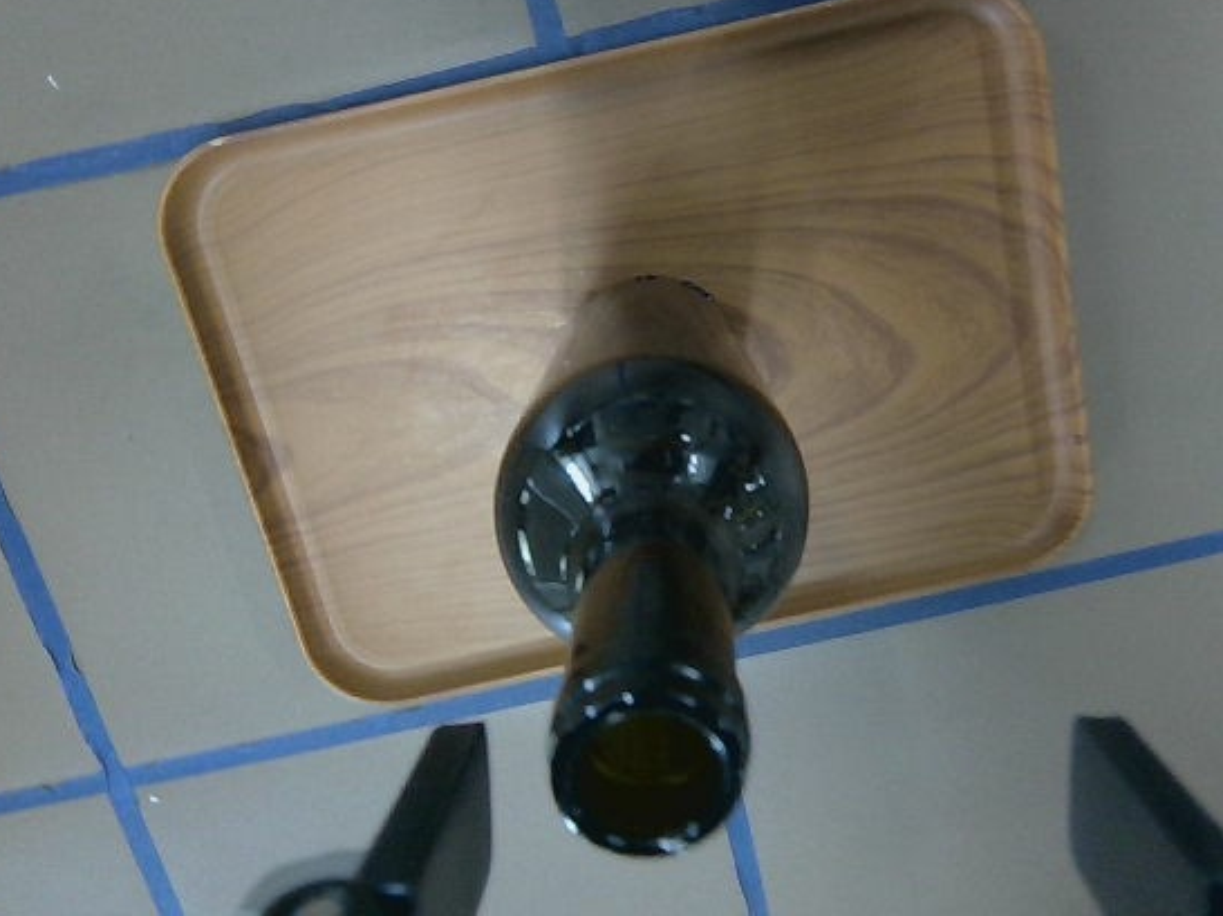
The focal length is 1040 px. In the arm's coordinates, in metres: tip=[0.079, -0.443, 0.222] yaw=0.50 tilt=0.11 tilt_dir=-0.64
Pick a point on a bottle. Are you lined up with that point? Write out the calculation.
Bottle: pixel (650, 500)
Where the gripper would land: (740, 595)
Error right in the picture ≈ -0.018 m
Error up in the picture ≈ 0.023 m
Picture right, in the arm's axes = (cos(yaw), sin(yaw)) = (cos(0.50), sin(0.50)) = (0.878, 0.479)
Picture up, in the arm's axes = (-sin(yaw), cos(yaw)) = (-0.479, 0.878)
Move = error right × picture right + error up × picture up = -0.018 × (0.878, 0.479) + 0.023 × (-0.479, 0.878) = (-0.027, 0.012) m
New position = tip + move = (0.079, -0.443) + (-0.027, 0.012) = (0.052, -0.431) m
Distance to move = √((-0.027)² + 0.012²) = 0.030 m
Lined up (within 0.02 m)? 0.030 ≥ 0.02, so no
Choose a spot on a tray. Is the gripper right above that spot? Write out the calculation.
Tray: pixel (838, 164)
Where the gripper would land: (740, 595)
Error right in the picture ≈ 0.052 m
Error up in the picture ≈ 0.087 m
Picture right, in the arm's axes = (cos(yaw), sin(yaw)) = (cos(0.50), sin(0.50)) = (0.878, 0.479)
Picture up, in the arm's axes = (-sin(yaw), cos(yaw)) = (-0.479, 0.878)
Move = error right × picture right + error up × picture up = 0.052 × (0.878, 0.479) + 0.087 × (-0.479, 0.878) = (0.004, 0.101) m
New position = tip + move = (0.079, -0.443) + (0.004, 0.101) = (0.083, -0.342) m
Distance to move = √(0.004² + 0.101²) = 0.101 m
Lined up (within 0.02 m)? 0.101 ≥ 0.02, so no
